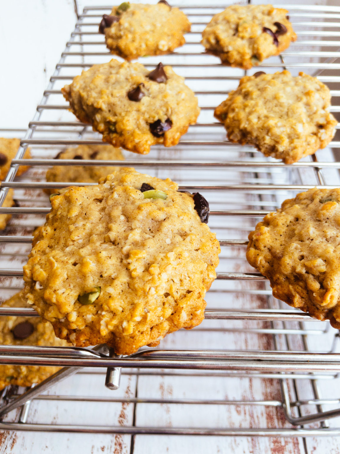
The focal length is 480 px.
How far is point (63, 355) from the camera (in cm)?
13.3
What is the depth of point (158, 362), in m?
0.134
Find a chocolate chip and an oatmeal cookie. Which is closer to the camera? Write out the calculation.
Chocolate chip: at (201, 207), depth ≈ 17.2 cm
Oatmeal cookie: at (123, 262), depth ≈ 14.8 cm
Compare the depths: 14.8 < 17.2
Closer: oatmeal cookie
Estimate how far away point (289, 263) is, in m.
0.156
